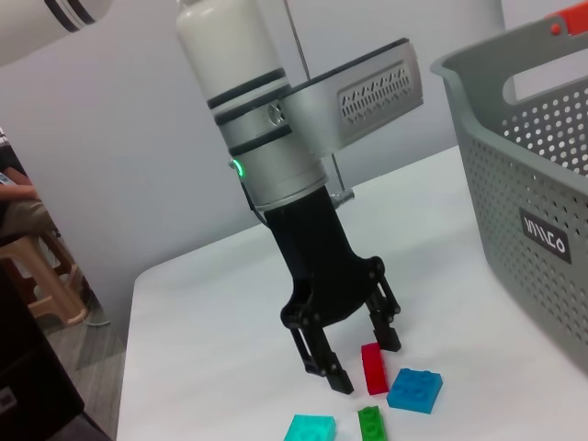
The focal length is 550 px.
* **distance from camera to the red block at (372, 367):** 0.43 metres
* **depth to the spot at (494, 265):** 0.49 metres
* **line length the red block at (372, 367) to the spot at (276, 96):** 0.22 metres
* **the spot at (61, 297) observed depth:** 2.01 metres
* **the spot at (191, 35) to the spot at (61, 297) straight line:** 1.89 metres
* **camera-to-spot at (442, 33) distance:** 0.79 metres
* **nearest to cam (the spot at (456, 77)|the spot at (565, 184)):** the spot at (565, 184)
